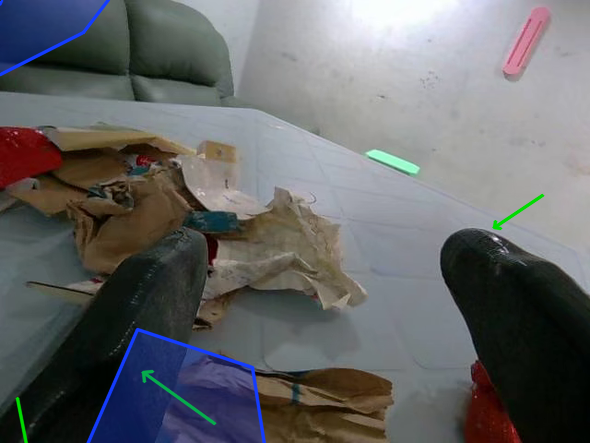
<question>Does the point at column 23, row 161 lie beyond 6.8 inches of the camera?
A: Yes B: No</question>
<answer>A</answer>
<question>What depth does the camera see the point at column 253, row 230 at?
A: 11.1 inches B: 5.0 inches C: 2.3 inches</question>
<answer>A</answer>
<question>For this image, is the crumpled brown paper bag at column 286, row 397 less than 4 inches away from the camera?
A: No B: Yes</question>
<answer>A</answer>
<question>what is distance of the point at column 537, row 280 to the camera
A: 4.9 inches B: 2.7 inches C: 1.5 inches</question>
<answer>B</answer>
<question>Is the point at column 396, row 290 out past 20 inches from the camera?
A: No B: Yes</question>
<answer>A</answer>
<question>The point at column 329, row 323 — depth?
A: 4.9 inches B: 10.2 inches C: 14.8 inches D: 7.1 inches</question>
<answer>B</answer>
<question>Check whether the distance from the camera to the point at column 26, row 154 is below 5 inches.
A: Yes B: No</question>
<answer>B</answer>
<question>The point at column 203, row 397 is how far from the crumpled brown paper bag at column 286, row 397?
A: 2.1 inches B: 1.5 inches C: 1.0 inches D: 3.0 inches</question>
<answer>B</answer>
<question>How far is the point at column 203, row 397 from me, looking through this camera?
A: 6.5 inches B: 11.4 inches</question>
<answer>A</answer>
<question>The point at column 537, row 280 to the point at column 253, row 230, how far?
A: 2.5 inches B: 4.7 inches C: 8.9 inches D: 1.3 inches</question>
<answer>C</answer>
